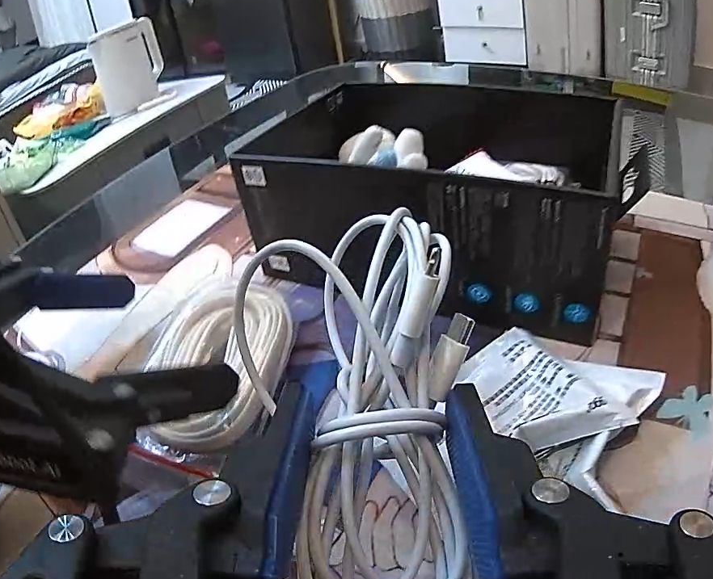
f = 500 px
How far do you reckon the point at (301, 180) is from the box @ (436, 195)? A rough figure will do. Approx. 65 mm.
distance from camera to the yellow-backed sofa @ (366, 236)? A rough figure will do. There isn't a yellow-backed sofa in this view.
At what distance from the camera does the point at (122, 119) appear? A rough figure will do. Approx. 1037 mm.
